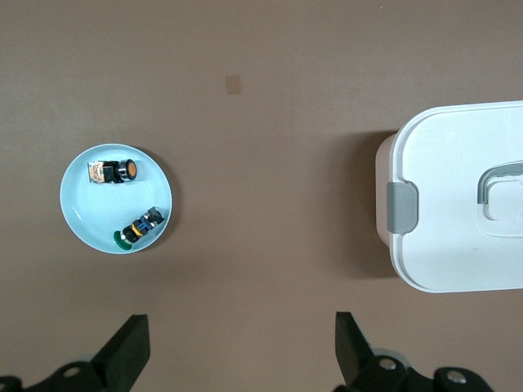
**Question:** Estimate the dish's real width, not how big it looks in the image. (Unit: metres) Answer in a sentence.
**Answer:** From the image, the width of the dish is estimated at 0.187 m.

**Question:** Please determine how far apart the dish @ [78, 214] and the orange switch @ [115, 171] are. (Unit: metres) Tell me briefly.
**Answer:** Straight-line distance, the dish to the orange switch: 0.111 m.

